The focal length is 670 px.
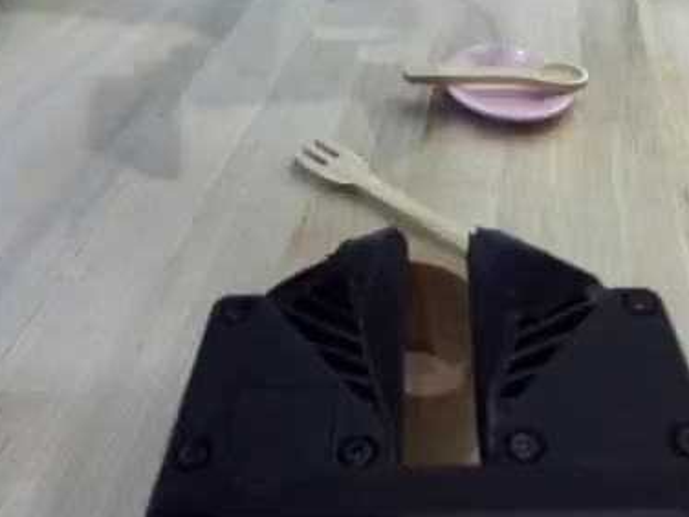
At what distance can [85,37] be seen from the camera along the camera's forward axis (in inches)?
16.81

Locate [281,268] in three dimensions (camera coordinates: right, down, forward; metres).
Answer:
(-0.027, 0.004, 0.297)

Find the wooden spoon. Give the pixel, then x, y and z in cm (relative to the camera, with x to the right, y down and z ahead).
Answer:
(495, 77), at (8.7, -10.4, 37.3)

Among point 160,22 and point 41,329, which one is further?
point 160,22

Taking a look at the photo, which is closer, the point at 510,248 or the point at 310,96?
the point at 510,248

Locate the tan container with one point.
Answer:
(431, 356)

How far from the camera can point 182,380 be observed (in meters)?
0.26

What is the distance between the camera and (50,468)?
0.775 feet

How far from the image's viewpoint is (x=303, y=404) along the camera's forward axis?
4.79 inches

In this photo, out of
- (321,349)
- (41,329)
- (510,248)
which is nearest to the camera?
(321,349)

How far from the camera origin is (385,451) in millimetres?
112

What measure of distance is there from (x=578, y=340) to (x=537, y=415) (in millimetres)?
22

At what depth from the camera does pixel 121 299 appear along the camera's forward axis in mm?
285

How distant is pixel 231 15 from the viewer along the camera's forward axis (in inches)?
17.81

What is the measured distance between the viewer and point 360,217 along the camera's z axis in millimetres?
319

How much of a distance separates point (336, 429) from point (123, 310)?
0.611 ft

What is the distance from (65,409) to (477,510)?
0.19m

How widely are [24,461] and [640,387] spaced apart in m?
0.20

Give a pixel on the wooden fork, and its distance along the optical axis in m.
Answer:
(378, 182), 0.334 m

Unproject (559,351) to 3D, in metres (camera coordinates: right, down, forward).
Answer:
(0.042, 0.018, 0.128)
